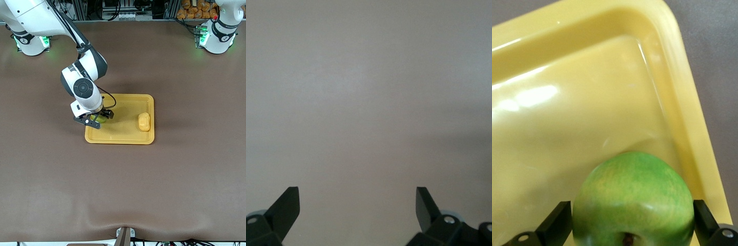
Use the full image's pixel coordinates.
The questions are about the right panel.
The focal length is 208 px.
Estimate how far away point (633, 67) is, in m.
0.151
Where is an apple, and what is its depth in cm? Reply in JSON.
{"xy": [633, 206], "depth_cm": 11.3}
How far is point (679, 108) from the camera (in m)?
0.134
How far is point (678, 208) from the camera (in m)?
0.120
